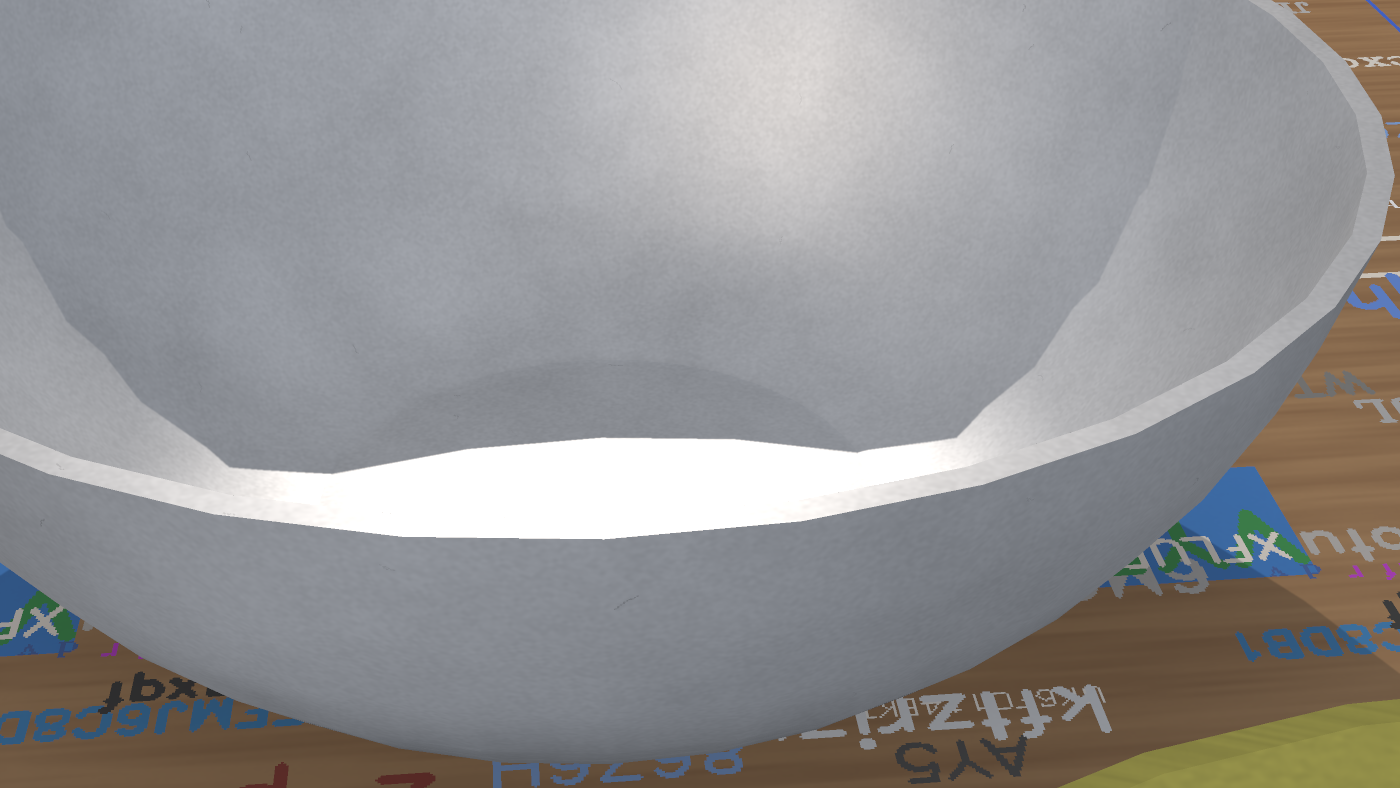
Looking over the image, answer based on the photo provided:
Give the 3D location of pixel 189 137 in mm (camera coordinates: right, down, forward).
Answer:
(-79, -39, 307)

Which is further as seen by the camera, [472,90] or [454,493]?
[472,90]

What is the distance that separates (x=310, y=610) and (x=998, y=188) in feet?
0.530

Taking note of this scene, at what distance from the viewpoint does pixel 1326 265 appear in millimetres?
224

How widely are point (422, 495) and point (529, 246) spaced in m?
0.059

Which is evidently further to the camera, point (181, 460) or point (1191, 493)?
point (181, 460)

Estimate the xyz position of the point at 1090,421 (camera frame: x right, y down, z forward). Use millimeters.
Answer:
(53, 4, 271)

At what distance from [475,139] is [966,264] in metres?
0.084

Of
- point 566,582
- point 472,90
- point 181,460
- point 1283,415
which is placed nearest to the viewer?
point 566,582

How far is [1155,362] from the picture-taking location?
0.877ft

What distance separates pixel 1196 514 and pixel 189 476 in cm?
14.3

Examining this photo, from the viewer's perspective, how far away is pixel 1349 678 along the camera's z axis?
10.09 inches

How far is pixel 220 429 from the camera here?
11.34 inches

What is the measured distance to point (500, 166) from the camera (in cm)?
33.0

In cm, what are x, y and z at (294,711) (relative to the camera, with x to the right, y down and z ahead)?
(-4.2, 3.3, 20.5)

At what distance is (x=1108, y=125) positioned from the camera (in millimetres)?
295

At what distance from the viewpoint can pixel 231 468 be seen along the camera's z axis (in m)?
0.284

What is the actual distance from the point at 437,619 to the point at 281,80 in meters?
0.165

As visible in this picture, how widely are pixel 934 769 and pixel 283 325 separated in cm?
12.6

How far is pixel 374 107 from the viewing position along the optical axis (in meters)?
0.325

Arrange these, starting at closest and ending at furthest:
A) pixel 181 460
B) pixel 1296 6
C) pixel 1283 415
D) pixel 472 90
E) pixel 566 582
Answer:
pixel 566 582
pixel 181 460
pixel 1283 415
pixel 472 90
pixel 1296 6

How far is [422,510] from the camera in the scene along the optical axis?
28.1 cm

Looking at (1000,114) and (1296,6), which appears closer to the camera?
(1000,114)
